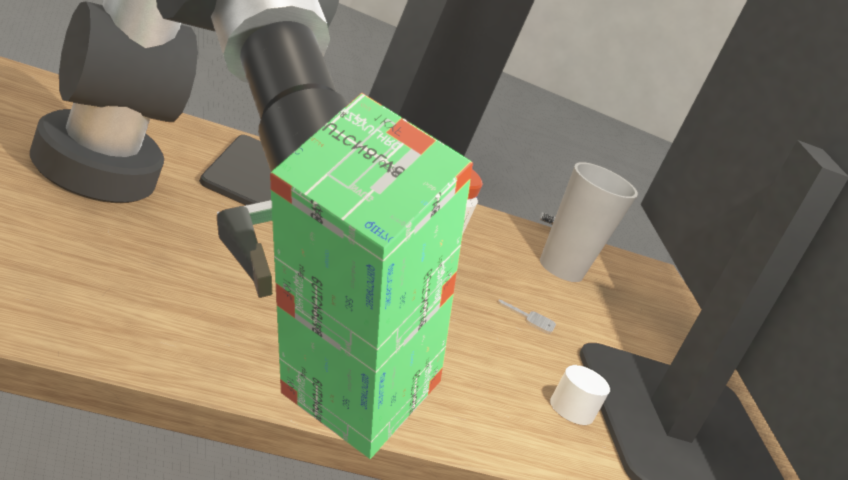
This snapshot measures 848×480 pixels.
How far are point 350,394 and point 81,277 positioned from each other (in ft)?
1.236

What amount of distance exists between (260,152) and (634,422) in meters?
0.469

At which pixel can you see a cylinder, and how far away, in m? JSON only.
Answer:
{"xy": [579, 395], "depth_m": 1.095}

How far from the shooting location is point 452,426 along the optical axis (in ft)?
3.357

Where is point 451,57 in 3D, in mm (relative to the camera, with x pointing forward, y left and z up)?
(2929, -62, 410)

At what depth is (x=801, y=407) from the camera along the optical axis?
1.000 m

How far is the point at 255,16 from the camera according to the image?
762mm

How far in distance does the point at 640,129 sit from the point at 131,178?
11.172 ft

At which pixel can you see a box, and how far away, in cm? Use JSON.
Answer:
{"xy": [366, 269], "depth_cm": 59.9}

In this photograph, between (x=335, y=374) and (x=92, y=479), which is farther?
(x=92, y=479)

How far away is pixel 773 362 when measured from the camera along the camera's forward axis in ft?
3.464

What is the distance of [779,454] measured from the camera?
1208 millimetres

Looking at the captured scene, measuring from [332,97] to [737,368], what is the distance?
52.3 cm

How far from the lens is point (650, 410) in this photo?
1159 mm

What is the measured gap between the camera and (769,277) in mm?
1066

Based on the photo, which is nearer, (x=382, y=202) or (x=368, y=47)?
(x=382, y=202)

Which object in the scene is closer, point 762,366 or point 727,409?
point 762,366

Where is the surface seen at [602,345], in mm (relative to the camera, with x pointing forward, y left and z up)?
(1239, -169, -100)

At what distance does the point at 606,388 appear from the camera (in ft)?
3.639
